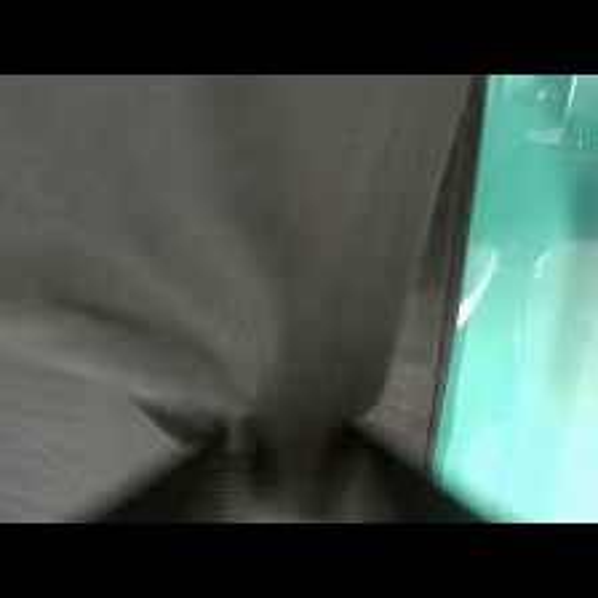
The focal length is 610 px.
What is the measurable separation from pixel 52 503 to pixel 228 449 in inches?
9.09

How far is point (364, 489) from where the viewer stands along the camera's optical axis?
118mm

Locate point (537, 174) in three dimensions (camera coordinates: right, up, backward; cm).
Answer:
(7.8, 4.4, -17.2)

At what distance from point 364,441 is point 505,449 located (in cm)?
10.7

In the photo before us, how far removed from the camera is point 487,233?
0.18 meters

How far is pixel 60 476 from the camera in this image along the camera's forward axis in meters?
0.32

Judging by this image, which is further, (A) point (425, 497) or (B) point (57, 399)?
(B) point (57, 399)

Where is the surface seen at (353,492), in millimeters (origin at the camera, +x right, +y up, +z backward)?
(20, -34, -128)

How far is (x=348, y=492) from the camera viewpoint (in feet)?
0.44

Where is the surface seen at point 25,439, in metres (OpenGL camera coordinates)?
(-0.118, -0.054, -0.308)

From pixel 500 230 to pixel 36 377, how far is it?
20.0 centimetres

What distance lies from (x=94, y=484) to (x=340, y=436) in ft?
0.67

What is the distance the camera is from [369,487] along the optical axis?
0.12 m

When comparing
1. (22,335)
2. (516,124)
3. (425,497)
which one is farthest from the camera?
(22,335)

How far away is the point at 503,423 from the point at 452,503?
118 millimetres

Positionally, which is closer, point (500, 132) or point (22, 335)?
point (500, 132)

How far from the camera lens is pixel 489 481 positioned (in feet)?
0.76

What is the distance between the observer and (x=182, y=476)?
0.403ft

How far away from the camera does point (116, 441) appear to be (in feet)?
0.94

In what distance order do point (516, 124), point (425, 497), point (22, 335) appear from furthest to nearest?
point (22, 335)
point (516, 124)
point (425, 497)

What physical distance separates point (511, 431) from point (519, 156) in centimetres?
9.8

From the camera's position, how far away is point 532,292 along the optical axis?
188mm

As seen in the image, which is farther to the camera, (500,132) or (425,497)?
(500,132)
